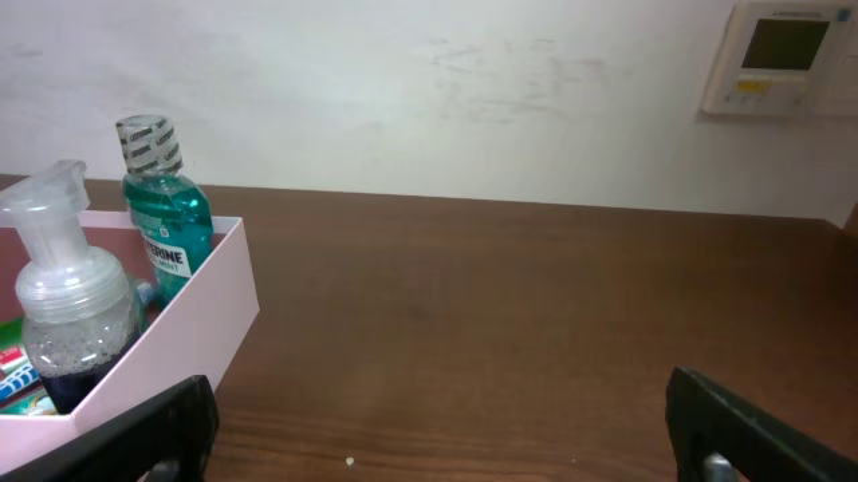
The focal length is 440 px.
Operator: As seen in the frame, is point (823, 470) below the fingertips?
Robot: yes
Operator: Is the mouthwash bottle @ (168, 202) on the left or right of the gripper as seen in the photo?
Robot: left
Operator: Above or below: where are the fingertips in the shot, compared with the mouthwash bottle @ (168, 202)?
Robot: below
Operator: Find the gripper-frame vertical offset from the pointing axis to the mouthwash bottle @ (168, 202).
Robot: down 0.028 metres
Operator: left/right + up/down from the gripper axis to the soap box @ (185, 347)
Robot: left 0.150 metres, down 0.101 metres
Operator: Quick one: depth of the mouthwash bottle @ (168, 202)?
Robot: 0.294 metres
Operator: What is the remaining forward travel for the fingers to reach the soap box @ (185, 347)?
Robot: 0.144 metres
